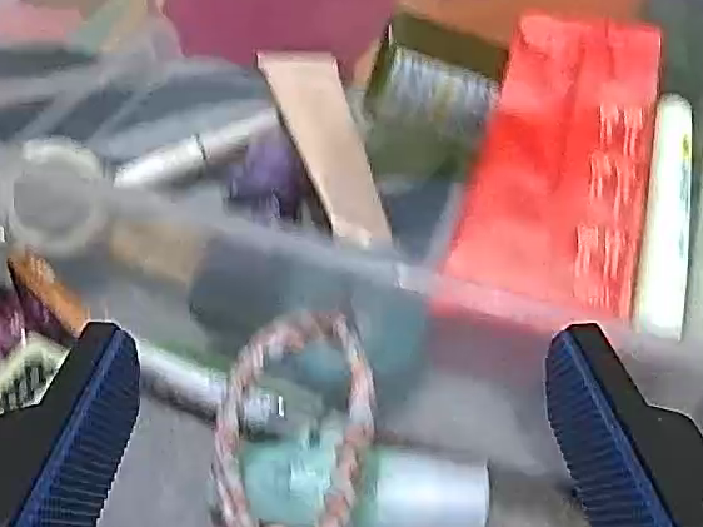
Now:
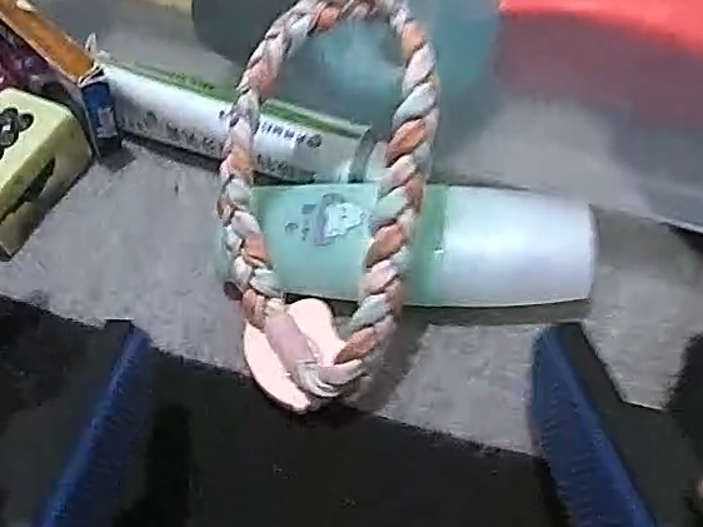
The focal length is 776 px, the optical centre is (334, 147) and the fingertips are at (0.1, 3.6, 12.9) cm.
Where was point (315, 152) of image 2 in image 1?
[283, 420]
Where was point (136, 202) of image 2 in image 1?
[143, 443]
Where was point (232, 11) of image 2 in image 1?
[219, 308]
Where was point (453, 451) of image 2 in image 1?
out of view
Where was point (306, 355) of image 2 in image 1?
out of view
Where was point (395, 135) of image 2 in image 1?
[344, 426]
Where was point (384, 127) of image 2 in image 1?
[337, 399]
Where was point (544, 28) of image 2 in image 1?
[462, 328]
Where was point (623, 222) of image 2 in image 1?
[516, 477]
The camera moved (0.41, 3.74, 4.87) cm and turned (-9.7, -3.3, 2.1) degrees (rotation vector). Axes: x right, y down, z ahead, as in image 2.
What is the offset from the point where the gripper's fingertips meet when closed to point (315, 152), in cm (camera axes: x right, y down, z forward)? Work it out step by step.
Same point in image 1: (283, 420)
Lens distortion: too large to triangulate
Depth ~ 15.6 cm
Right of the camera = (x - centre x) * depth / focal length = (315 - 334) * 15.6 / 776 = -0.4 cm
Down from the camera = (y - centre y) * depth / focal length = (152 - 147) * 15.6 / 776 = 0.1 cm
Offset = (right, down, depth) - fingertips = (-0.4, 0.1, 15.6) - (0.1, 3.6, 12.9) = (-0.5, -3.5, 2.7) cm
Between the fingers? no
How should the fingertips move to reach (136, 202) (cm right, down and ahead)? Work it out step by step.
Same point in image 1: (143, 443)
Lens distortion: too large to triangulate
Depth ~ 16.9 cm
Right of the camera = (x - centre x) * depth / focal length = (136 - 334) * 16.9 / 776 = -4.3 cm
Down from the camera = (y - centre y) * depth / focal length = (202 - 147) * 16.9 / 776 = 1.2 cm
Offset = (right, down, depth) - fingertips = (-4.3, 1.2, 16.9) - (0.1, 3.6, 12.9) = (-4.4, -2.4, 4.0) cm
Between the fingers? no
